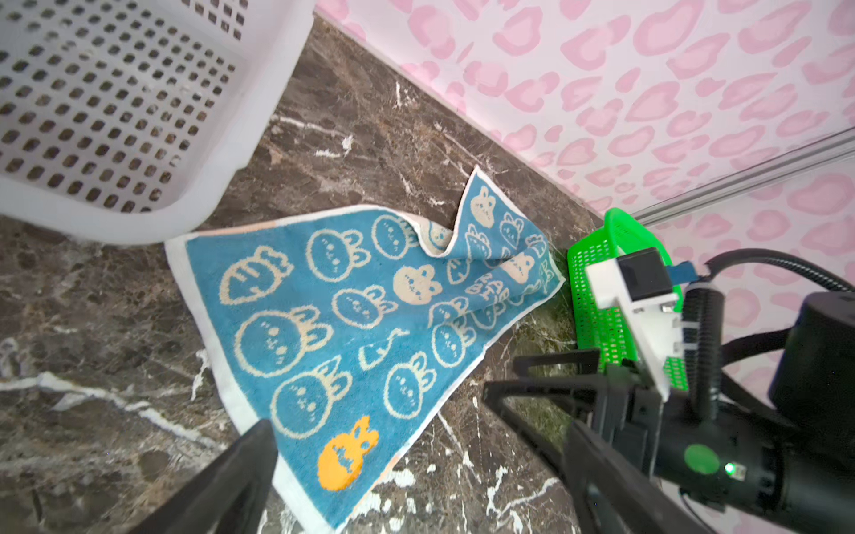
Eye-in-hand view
[request] Should a helper move the white basket @ 140,87 left or right, as seen here, to put it in line with the gripper?
[reply] right
[request] Tell me the move, in the camera's own directions (left/right, up/down, forward/back), that brings the white basket @ 140,87 to where the blue towel @ 352,308 is. (Unit: centimeters) Use signs: + is right and down and forward.
[reply] 15.7, 17.3, 5.9
